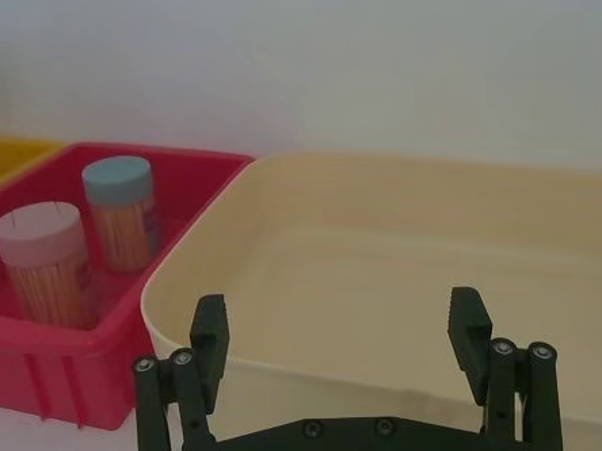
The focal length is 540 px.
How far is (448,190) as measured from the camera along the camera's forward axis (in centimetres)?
44.0

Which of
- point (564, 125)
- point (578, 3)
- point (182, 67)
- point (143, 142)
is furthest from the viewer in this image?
point (143, 142)

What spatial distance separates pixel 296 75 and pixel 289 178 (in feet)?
0.285

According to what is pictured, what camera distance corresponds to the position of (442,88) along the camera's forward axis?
0.418m

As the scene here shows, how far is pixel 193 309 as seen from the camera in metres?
0.337

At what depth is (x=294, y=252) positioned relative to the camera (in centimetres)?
46.0

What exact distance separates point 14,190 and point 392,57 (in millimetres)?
317

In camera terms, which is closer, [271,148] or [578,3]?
[578,3]

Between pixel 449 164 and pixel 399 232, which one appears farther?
pixel 399 232

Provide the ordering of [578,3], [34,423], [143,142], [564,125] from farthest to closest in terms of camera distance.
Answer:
[143,142]
[564,125]
[578,3]
[34,423]

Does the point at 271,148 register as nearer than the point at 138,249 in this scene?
No

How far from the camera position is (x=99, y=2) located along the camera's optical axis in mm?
452

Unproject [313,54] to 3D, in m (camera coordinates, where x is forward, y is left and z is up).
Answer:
(0.429, -0.011, 0.140)

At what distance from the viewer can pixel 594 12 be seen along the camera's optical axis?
36.7cm

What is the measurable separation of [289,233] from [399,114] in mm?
140

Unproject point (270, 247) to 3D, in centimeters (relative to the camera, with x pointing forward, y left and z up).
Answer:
(45.9, 2.6, -1.8)

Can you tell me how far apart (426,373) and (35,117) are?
0.433m

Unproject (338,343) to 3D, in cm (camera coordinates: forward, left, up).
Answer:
(36.4, -2.5, -7.9)

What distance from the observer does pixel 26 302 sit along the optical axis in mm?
348

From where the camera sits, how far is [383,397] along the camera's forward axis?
0.185 metres

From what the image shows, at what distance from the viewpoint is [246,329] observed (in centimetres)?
37.7

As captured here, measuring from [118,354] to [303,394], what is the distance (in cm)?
12.8

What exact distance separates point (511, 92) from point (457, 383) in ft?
0.738
